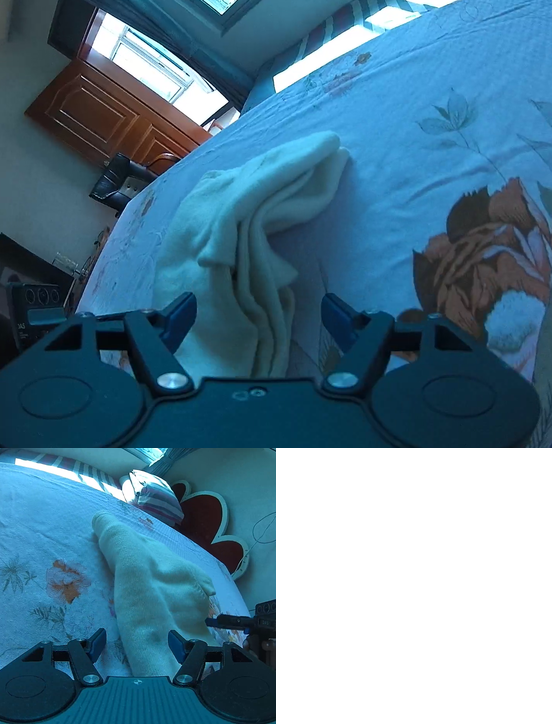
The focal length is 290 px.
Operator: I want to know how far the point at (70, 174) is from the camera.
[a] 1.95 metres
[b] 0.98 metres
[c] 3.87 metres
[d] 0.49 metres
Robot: a
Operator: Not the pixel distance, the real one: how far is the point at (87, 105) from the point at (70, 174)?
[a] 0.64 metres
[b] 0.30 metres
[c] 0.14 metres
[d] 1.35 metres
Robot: a
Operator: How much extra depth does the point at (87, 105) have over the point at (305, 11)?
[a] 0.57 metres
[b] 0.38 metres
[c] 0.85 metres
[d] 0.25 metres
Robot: a
